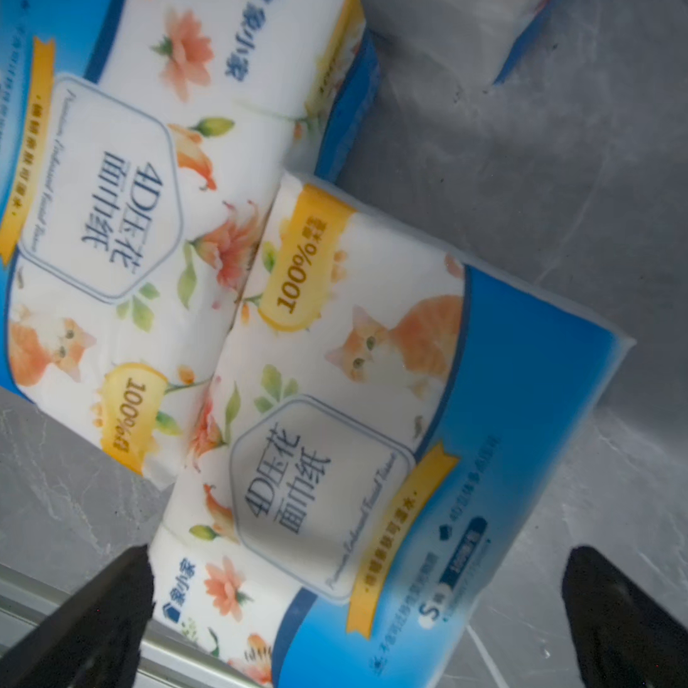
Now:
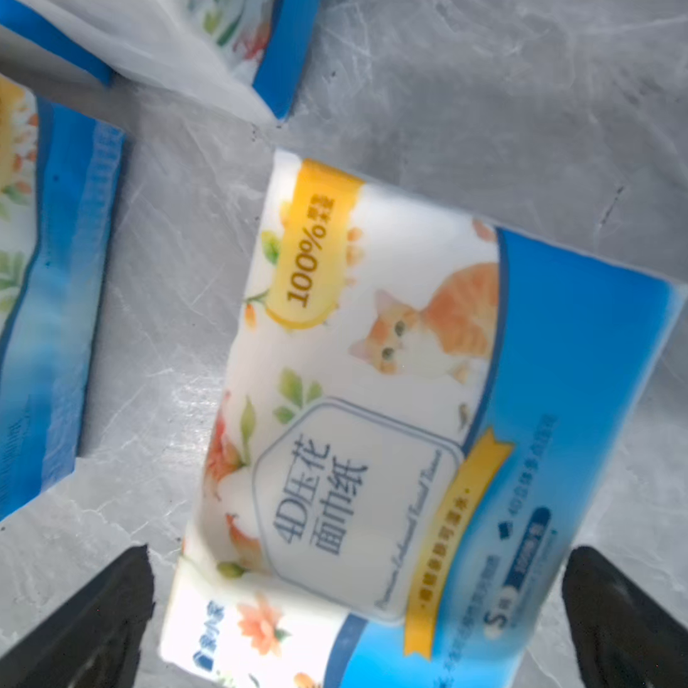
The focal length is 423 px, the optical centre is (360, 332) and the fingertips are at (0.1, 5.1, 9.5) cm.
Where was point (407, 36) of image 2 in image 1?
[642, 20]
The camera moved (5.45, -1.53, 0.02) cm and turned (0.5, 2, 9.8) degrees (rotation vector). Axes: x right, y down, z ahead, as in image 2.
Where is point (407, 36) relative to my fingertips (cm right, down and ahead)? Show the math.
Match in image 1: (642, 20)
Lens distortion: small
Without the rotation = (642, 20) rotated by (-0.5, -2, -9.8) degrees = (565, -9)
Shift in x = 565 - 407 = 158 px
Pixels from centre = 565 - 360 = 205 px
Depth = (focal length · move right - pixels from centre · move ahead) / shift = (423 · 5.45 - 205 · 0.02) / 158 = (2305.35 - 4.1) / 158 = 2301.25 / 158 = 14.6 cm
Right of the camera ≈ 1.6 cm
Down from the camera ≈ -9.5 cm
From the fingertips = (right, down, depth) - fingertips = (1.6, -9.5, 14.6) - (0.1, 5.1, 9.5) = (1.5, -14.6, 5.1) cm
Would closing now pinch that exact spot? no
